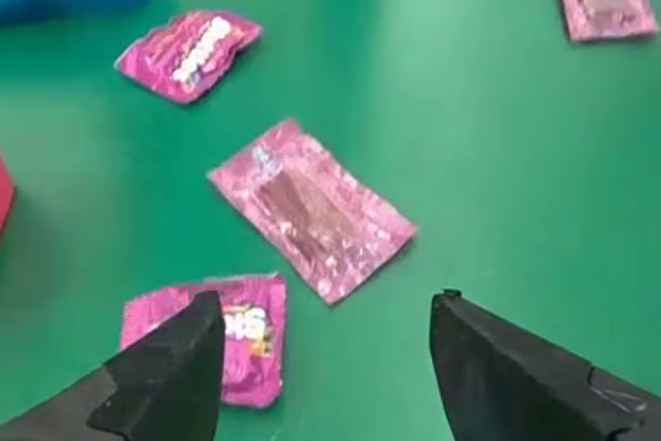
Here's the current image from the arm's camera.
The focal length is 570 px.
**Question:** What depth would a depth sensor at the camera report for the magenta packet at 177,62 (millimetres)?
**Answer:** 390 mm

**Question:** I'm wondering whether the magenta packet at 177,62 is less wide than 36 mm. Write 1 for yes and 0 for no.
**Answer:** 0

